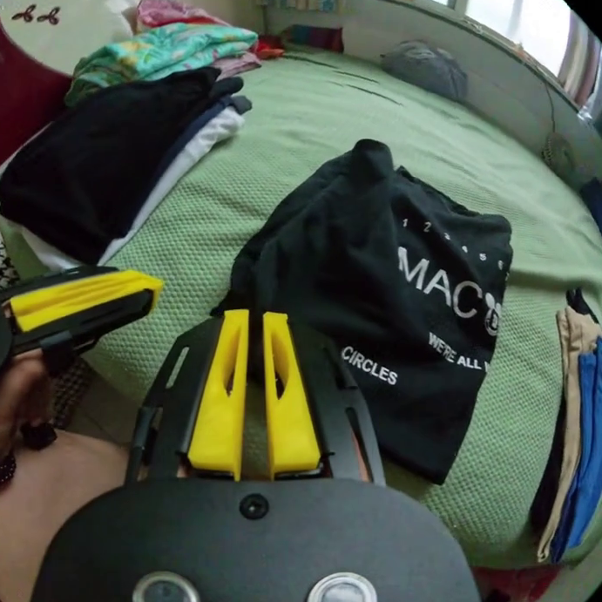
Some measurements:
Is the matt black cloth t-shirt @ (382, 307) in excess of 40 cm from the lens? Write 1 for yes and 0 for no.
0
